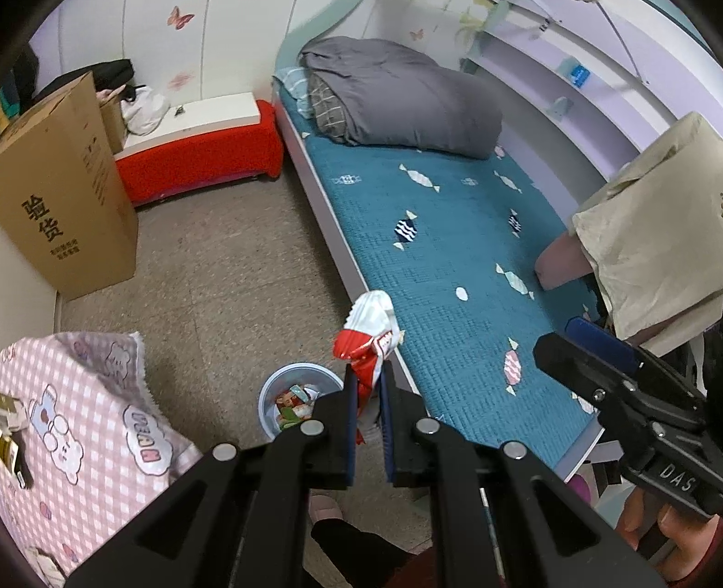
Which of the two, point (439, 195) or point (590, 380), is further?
point (439, 195)

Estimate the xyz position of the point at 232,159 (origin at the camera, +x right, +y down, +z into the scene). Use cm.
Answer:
(-58.6, -61.4, 108.4)

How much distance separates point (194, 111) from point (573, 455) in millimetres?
1972

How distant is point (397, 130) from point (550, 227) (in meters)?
0.833

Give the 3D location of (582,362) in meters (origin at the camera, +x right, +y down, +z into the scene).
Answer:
(0.097, 0.029, 0.094)

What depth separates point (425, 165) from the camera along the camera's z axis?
1.025m

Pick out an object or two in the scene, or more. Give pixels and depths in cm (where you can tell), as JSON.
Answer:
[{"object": "grey duvet", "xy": [400, 93], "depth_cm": 83.2}, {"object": "pale blue plastic bin", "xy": [270, 398]}, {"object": "teal cover", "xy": [456, 250], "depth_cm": 83.4}, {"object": "pink checked cloth", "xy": [74, 407]}]

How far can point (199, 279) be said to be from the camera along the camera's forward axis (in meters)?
1.017

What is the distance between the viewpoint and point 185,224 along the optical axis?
3.630 ft

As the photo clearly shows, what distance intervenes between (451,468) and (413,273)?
70.2 centimetres

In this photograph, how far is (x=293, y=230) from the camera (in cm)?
123.8

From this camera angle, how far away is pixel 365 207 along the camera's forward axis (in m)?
0.819

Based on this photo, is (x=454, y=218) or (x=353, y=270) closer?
(x=353, y=270)

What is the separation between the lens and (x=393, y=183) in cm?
91.0

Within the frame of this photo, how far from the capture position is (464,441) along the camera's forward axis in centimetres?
6.9

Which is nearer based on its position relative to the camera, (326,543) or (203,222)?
(326,543)

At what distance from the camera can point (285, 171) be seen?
1.402 m

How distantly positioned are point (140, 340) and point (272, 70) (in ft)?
4.438
